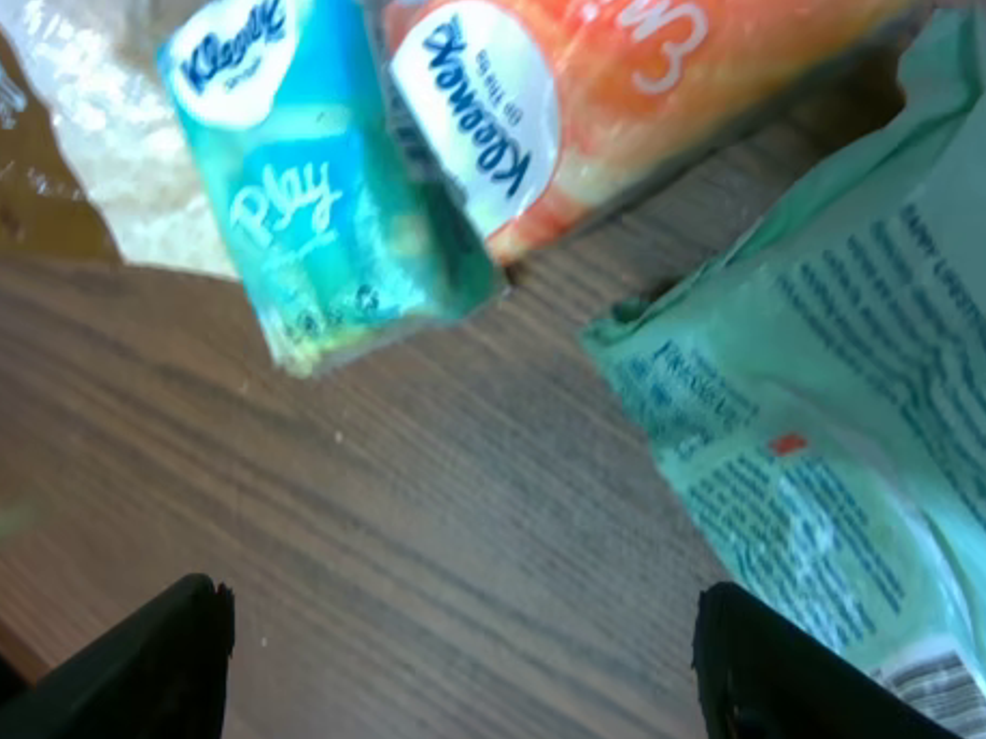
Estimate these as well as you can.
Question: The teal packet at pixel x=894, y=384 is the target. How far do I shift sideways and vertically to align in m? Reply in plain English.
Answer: I'd say 0.057m to the right and 0.029m up.

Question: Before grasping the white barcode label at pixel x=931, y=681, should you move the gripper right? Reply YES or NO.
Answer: YES

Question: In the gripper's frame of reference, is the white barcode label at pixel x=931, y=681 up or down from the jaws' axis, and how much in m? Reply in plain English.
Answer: That's 0.024m down, gripper frame.

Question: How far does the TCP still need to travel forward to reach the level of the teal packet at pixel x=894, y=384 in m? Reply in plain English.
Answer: It's 0.013m.

